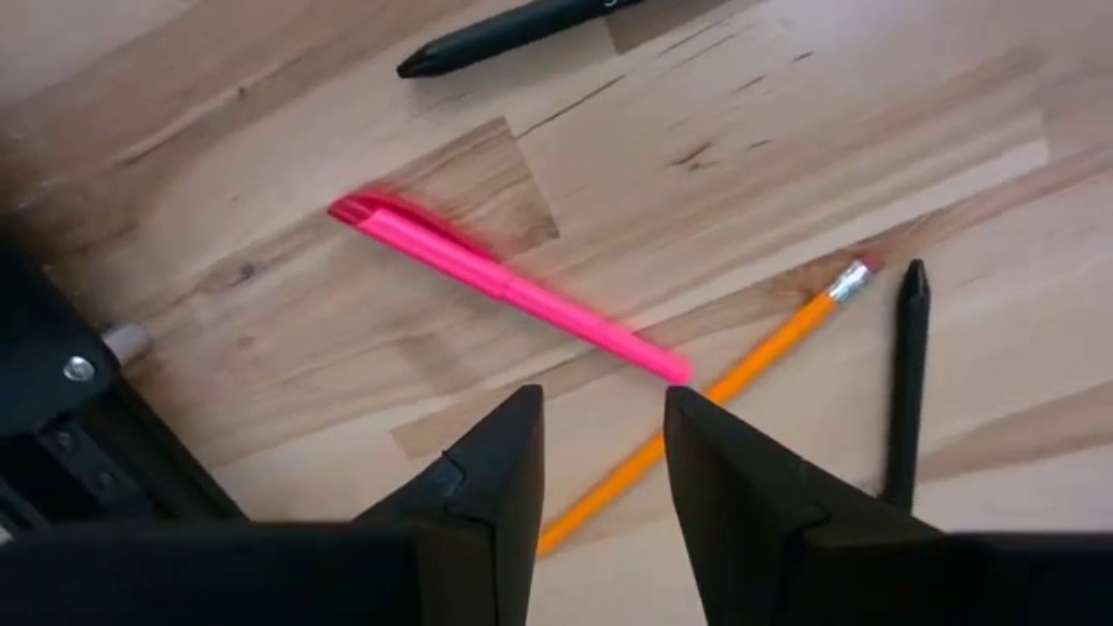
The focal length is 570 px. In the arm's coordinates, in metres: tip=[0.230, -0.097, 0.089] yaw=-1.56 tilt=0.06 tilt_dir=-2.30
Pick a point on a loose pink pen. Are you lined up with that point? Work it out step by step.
Loose pink pen: pixel (505, 286)
Where the gripper would land: (579, 269)
Offset right in the image ≈ -0.026 m
Offset up in the image ≈ -0.004 m
Image right, in the arm's axes = (cos(yaw), sin(yaw)) = (cos(-1.56), sin(-1.56)) = (0.011, -1.000)
Image up, in the arm's axes = (-sin(yaw), cos(yaw)) = (1.000, 0.011)
Move = offset right * image right + offset up * image up = -0.026 * (0.011, -1.000) + (-0.004) * (1.000, 0.011) = (-0.004, 0.026) m
Goal = tip + move = (0.230, -0.097) + (-0.004, 0.026) = (0.226, -0.071) m
Length of the move = sqrt((-0.004)^2 + 0.026^2) = 0.026 m
Lined up (within 0.02 m)? 0.026 >= 0.02, so no
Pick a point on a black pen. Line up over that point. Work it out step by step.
Black pen: pixel (905, 376)
Where the gripper would land: (579, 269)
Offset right in the image ≈ 0.120 m
Offset up in the image ≈ -0.039 m
Image right, in the arm's axes = (cos(yaw), sin(yaw)) = (cos(-1.56), sin(-1.56)) = (0.011, -1.000)
Image up, in the arm's axes = (-sin(yaw), cos(yaw)) = (1.000, 0.011)
Move = offset right * image right + offset up * image up = 0.120 * (0.011, -1.000) + (-0.039) * (1.000, 0.011) = (-0.038, -0.120) m
Goal = tip + move = (0.230, -0.097) + (-0.038, -0.120) = (0.192, -0.217) m
Length of the move = sqrt((-0.038)^2 + (-0.120)^2) = 0.126 m
Lined up before the move (within 0.02 m)? 0.126 >= 0.02, so no
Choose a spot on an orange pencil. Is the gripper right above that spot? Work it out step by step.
Orange pencil: pixel (731, 392)
Where the gripper would land: (579, 269)
Offset right in the image ≈ 0.057 m
Offset up in the image ≈ -0.048 m
Image right, in the arm's axes = (cos(yaw), sin(yaw)) = (cos(-1.56), sin(-1.56)) = (0.011, -1.000)
Image up, in the arm's axes = (-sin(yaw), cos(yaw)) = (1.000, 0.011)
Move = offset right * image right + offset up * image up = 0.057 * (0.011, -1.000) + (-0.048) * (1.000, 0.011) = (-0.047, -0.058) m
Goal = tip + move = (0.230, -0.097) + (-0.047, -0.058) = (0.183, -0.155) m
Length of the move = sqrt((-0.047)^2 + (-0.058)^2) = 0.075 m
Lined up (within 0.02 m)? 0.075 >= 0.02, so no
